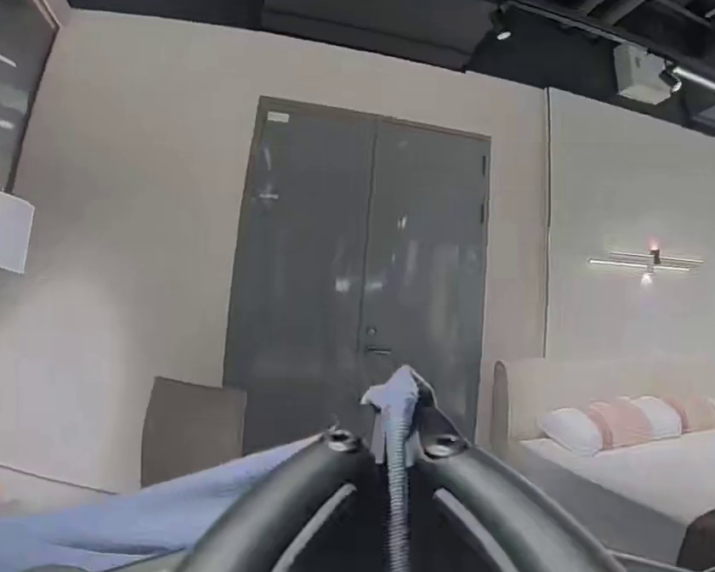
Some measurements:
Estimate the camera's range to pixel column 344, row 329. Measure in meters.
2.64 metres
Please identify which of pixel column 191, row 308 and pixel column 596, row 270 is nearest the camera.
pixel column 191, row 308
Of pixel column 591, row 470 and pixel column 471, row 330, which is a longer way from the camera?
pixel column 471, row 330
What depth would a depth sensor at the camera report for pixel column 281, row 174 in meters?
2.60 metres
what is distance of pixel column 187, row 65 to the camera
Measure in meters.
2.50 metres
